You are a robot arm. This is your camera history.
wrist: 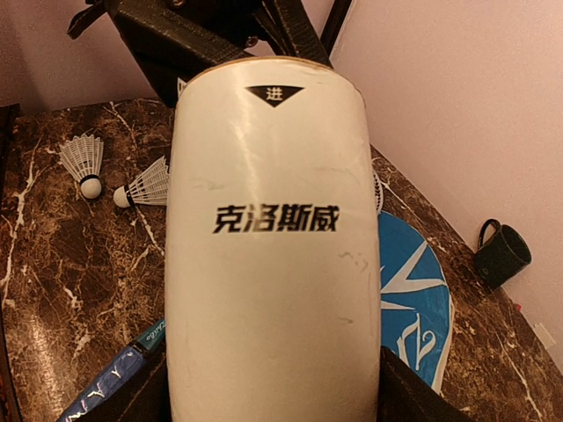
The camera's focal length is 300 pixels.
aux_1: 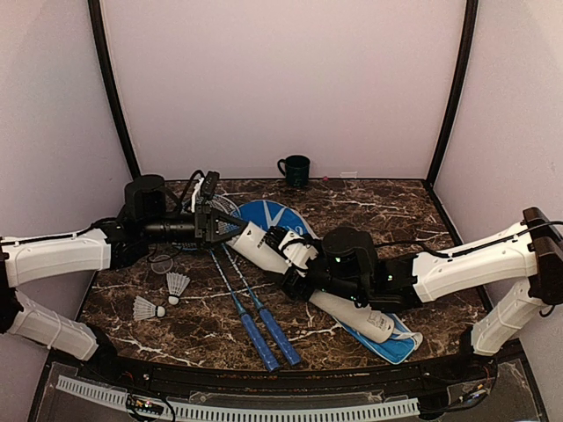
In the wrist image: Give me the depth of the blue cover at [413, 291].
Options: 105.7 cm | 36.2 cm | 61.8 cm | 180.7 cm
36.2 cm

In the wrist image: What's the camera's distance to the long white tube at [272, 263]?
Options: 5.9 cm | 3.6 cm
5.9 cm

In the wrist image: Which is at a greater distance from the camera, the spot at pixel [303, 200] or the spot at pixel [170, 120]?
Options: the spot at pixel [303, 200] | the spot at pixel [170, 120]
the spot at pixel [170, 120]

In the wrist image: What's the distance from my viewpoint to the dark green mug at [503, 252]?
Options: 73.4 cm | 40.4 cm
40.4 cm

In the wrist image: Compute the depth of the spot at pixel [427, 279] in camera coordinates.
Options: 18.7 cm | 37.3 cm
37.3 cm

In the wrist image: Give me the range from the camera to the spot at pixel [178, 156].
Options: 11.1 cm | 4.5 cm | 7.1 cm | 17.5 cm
7.1 cm

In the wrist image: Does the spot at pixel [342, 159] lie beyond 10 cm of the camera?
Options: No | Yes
No

